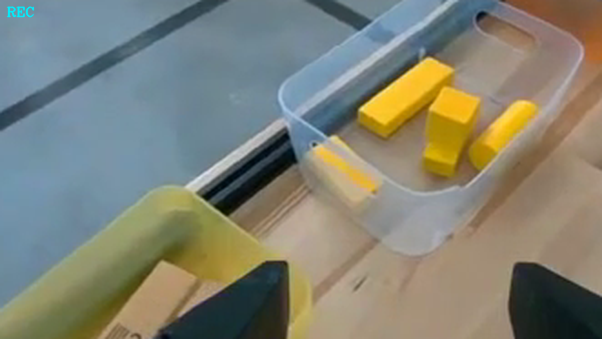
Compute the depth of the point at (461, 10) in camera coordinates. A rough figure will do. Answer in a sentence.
That's 500 mm.
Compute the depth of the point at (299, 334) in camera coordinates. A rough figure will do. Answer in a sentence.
The camera is 322 mm from the point at (299, 334).
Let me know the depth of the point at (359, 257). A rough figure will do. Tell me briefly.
Depth: 400 mm.
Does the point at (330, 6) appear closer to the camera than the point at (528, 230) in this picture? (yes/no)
No.
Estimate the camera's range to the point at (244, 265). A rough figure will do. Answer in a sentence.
The camera is 363 mm from the point at (244, 265).
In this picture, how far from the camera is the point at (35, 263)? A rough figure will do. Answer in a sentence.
The point at (35, 263) sits about 1482 mm away.
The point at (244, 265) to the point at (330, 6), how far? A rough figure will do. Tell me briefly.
Straight line: 1873 mm.
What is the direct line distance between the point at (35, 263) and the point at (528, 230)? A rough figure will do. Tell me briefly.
Roughly 1357 mm.
